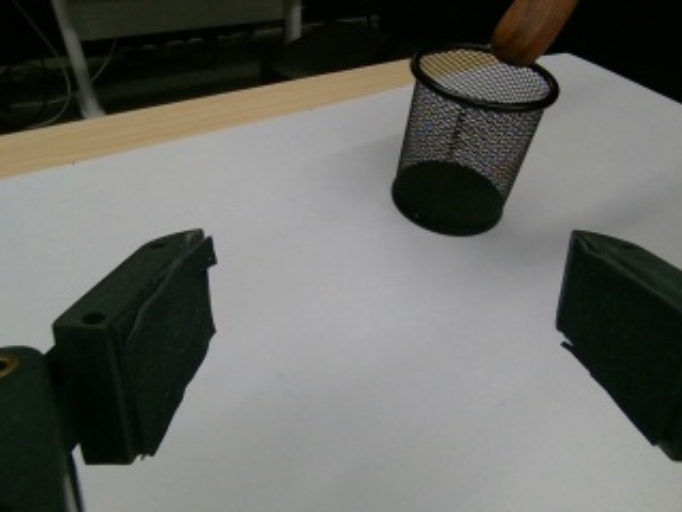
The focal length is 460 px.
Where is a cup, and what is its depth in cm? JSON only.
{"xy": [457, 184], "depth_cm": 29.3}
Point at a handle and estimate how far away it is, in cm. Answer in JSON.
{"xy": [533, 20], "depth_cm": 23.7}
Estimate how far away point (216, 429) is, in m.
0.207
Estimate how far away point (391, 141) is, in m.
0.398
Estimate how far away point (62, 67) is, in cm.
165.0
